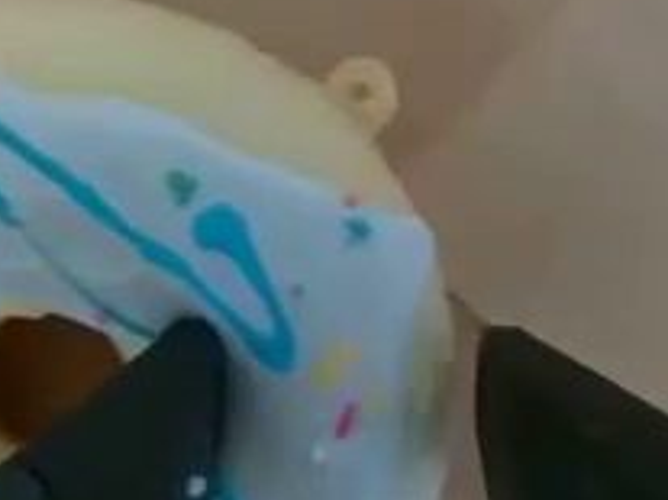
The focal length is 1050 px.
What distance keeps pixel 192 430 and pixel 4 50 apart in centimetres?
3.7

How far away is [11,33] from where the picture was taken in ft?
0.296

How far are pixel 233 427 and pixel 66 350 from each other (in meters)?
0.023

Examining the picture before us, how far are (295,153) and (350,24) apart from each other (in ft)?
0.110

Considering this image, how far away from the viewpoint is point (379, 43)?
122 mm

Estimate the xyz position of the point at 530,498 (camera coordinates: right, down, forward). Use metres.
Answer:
(0.017, 0.021, 0.092)

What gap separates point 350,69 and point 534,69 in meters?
0.021

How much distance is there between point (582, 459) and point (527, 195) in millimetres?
48

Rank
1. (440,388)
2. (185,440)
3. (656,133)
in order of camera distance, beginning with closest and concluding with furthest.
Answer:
(185,440) < (440,388) < (656,133)

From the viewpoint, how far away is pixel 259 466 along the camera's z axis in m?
0.101

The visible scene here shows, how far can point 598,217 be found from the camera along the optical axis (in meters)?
0.125

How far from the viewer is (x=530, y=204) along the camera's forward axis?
0.409ft

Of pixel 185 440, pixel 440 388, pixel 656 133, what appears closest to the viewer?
pixel 185 440

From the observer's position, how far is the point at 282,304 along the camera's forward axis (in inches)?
3.76

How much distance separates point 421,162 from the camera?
124 millimetres

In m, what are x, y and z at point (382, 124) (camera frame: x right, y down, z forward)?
(0.005, -0.015, 0.122)

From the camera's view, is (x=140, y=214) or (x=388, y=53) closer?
(x=140, y=214)

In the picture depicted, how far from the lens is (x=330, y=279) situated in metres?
0.095

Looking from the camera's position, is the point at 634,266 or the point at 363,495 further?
the point at 634,266

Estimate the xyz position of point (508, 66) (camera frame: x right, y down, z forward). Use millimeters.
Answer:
(20, -21, 122)

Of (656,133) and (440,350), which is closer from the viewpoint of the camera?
(440,350)

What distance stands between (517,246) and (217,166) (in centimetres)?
4.7

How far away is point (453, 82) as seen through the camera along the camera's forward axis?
0.401ft
